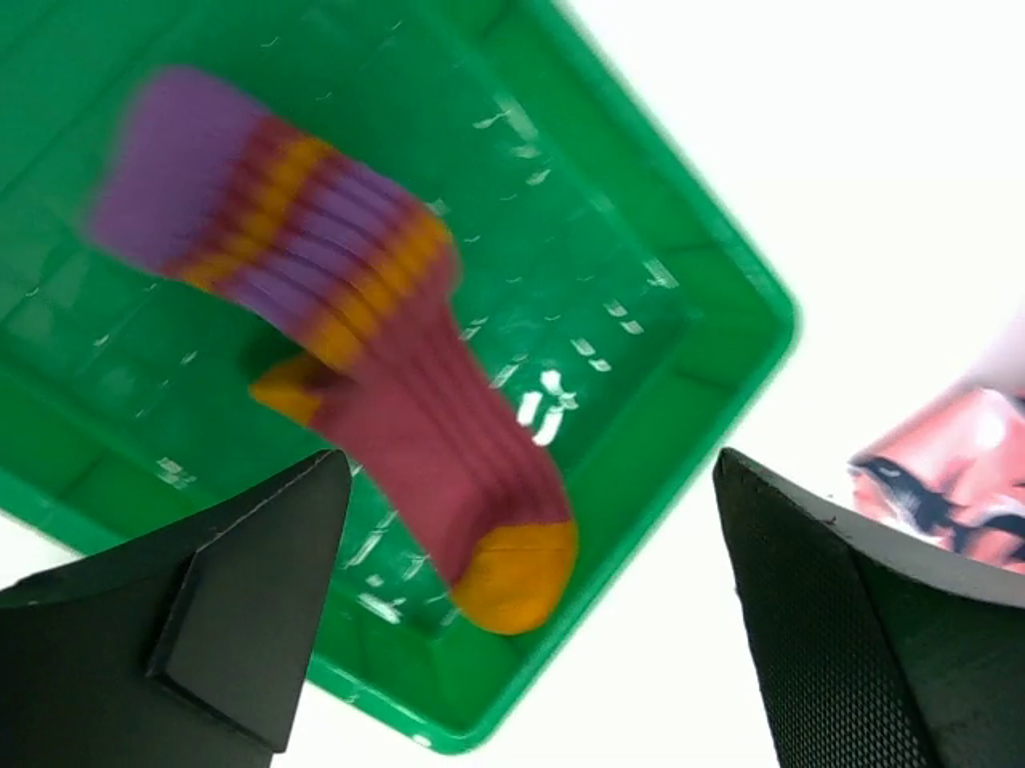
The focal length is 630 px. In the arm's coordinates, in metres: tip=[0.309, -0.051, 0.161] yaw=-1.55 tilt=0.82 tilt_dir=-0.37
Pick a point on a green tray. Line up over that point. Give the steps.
Green tray: at (620, 311)
Going straight down, the gripper lands at: (415, 393)
Gap right in the image ≈ 0.105 m
Gap up in the image ≈ 0.034 m
Image right, in the arm's axes = (cos(yaw), sin(yaw)) = (cos(-1.55), sin(-1.55)) = (0.021, -1.000)
Image up, in the arm's axes = (-sin(yaw), cos(yaw)) = (1.000, 0.021)
Move = gap right × image right + gap up × image up = 0.105 × (0.021, -1.000) + 0.034 × (1.000, 0.021) = (0.036, -0.104) m
Goal = tip + move = (0.309, -0.051) + (0.036, -0.104) = (0.345, -0.155) m
Length of the move = √(0.036² + (-0.104)²) = 0.110 m
Lined up already (within 0.02 m)? 0.110 ≥ 0.02, so no
